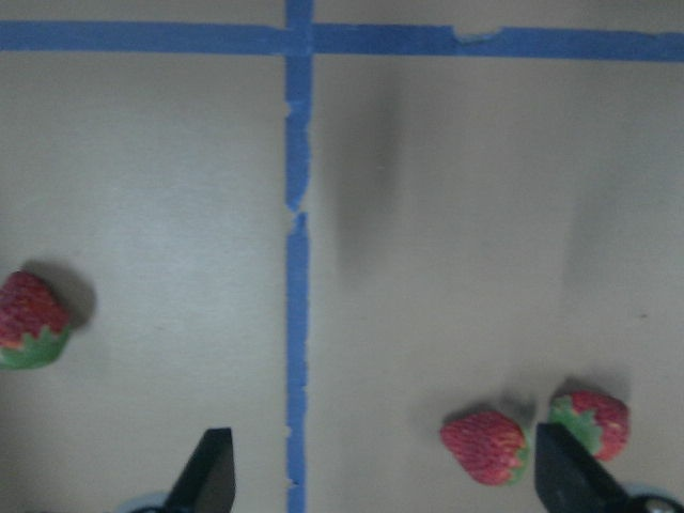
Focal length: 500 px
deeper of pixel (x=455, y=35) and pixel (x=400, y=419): pixel (x=400, y=419)
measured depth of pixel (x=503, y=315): 217 mm
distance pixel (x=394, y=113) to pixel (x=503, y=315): 99 mm
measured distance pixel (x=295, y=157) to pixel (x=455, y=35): 72 mm
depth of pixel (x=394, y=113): 185 mm
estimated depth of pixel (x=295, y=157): 191 mm
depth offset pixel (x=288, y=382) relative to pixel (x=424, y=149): 39 mm
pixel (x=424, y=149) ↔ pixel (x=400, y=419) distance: 129 mm
